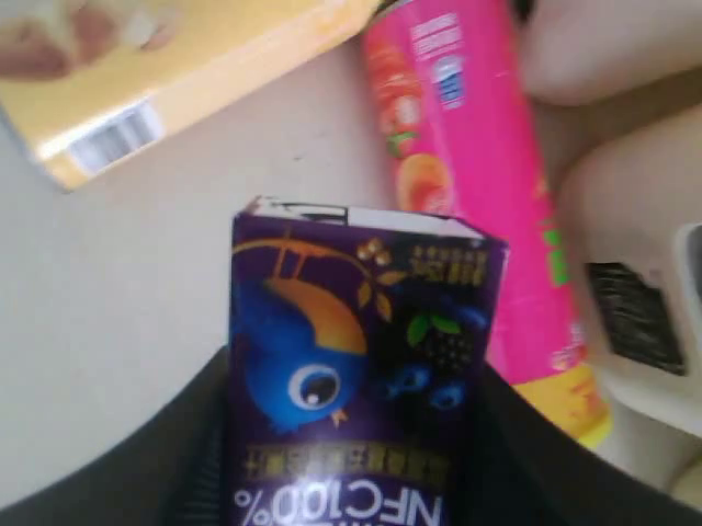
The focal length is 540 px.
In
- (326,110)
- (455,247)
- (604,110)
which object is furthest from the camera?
(604,110)

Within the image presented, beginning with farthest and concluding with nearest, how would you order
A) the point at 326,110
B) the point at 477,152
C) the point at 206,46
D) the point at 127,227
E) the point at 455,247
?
the point at 326,110 > the point at 127,227 > the point at 477,152 > the point at 206,46 > the point at 455,247

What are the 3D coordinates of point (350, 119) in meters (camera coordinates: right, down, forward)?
(0.000, -0.065, 0.289)

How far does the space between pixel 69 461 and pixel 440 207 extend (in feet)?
0.678

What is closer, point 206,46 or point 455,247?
point 455,247

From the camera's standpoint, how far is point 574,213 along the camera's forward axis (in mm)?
283

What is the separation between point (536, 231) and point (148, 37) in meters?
0.176

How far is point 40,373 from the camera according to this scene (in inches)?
9.84

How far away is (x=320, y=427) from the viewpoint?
0.084 m

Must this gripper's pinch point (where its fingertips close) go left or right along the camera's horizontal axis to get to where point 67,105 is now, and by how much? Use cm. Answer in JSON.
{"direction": "left", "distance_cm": 10.3}

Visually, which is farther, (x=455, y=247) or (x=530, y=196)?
(x=530, y=196)

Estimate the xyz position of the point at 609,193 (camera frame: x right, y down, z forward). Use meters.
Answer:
(0.121, -0.022, 0.253)

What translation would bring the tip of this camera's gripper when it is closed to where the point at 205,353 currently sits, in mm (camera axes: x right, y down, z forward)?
(-70, 24, 147)

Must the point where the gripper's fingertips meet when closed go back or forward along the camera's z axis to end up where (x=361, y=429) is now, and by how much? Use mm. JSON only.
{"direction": "back", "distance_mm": 36}

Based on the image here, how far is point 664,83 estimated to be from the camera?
12.87 inches

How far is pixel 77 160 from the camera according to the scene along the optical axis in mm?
218

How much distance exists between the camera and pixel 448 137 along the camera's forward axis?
240mm

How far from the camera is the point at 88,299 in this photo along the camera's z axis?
25.6 centimetres

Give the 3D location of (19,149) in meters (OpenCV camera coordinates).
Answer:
(-0.152, -0.042, 0.251)

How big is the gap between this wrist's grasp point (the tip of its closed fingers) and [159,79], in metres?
0.150

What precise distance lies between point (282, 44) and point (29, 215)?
0.141m

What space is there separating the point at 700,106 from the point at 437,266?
201 millimetres

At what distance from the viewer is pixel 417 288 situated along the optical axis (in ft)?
0.271

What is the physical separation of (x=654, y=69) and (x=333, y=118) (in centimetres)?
14.9

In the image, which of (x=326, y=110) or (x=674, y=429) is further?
(x=674, y=429)

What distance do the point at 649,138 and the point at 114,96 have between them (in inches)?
8.71

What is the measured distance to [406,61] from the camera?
242 millimetres
